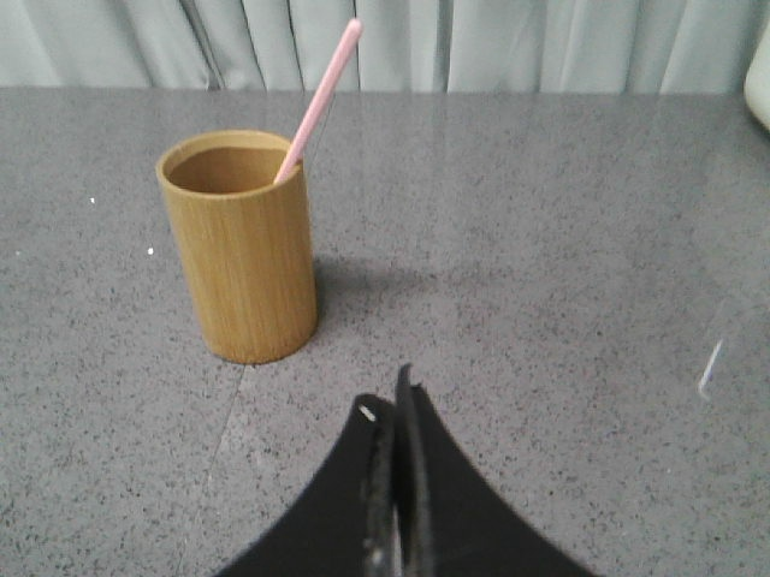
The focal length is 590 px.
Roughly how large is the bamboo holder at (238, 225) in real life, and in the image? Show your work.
Real span: about 15.0 cm
Opposite edges: (218, 132), (282, 357)
Span in the image = sqrt((282 - 218)^2 + (357 - 132)^2) = 234 px
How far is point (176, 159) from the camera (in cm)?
35.3
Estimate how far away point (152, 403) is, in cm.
37.0
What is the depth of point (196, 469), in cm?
33.4
